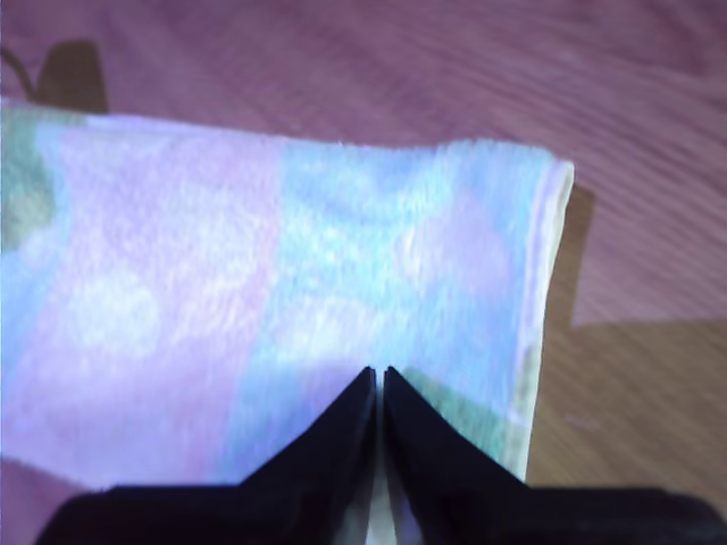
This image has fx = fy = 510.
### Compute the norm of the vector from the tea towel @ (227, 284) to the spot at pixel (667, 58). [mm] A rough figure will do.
154 millimetres.

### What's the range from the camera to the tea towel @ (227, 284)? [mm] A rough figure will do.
166 millimetres.

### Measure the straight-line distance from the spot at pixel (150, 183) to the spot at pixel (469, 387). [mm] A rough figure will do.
128 millimetres.

